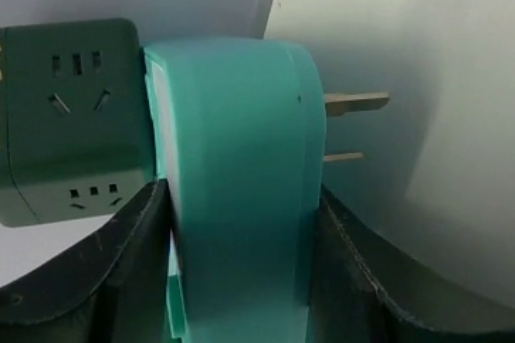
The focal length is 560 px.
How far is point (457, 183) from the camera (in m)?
0.119
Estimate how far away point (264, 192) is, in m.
0.109
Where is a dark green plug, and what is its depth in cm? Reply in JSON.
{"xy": [56, 125], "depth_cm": 15.8}
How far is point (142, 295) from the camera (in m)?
0.099
